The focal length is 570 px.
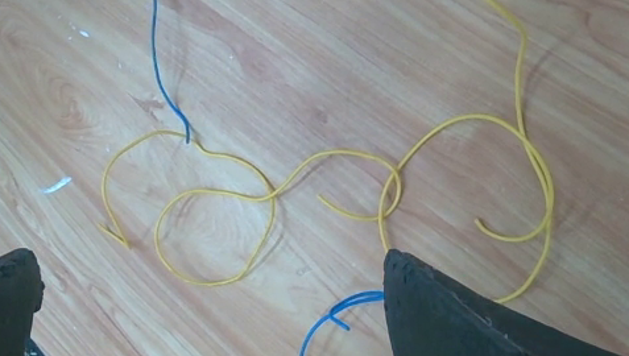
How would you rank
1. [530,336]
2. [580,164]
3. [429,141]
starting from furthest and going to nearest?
[429,141]
[580,164]
[530,336]

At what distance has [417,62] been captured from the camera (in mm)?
281

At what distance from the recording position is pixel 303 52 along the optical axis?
0.30 m

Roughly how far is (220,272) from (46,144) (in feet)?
0.53

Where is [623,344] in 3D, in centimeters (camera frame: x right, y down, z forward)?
(12.7, 7.0, 25.4)

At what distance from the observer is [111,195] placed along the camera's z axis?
1.167 ft

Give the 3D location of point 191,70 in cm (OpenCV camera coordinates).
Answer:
(-7.3, -6.3, 32.8)

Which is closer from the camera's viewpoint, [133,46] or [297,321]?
[297,321]

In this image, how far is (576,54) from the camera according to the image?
25.7cm

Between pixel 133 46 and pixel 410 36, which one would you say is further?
pixel 133 46

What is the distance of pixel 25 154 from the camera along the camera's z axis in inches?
15.14

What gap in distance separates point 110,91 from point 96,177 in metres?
0.06

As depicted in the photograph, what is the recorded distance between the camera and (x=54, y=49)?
14.56 inches

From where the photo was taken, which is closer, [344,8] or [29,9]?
[344,8]

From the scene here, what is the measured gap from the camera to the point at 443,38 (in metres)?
0.28

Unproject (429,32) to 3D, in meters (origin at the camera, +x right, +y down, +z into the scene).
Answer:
(0.052, -0.068, 0.279)

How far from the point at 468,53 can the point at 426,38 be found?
0.067ft

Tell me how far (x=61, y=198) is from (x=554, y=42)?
0.31 metres

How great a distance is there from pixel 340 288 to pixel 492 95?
4.67 inches

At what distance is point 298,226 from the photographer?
0.31 metres

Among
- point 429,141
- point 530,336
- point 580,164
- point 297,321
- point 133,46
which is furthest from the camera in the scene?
point 133,46

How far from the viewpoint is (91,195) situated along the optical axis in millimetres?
362

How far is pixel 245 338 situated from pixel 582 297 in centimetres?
17.0
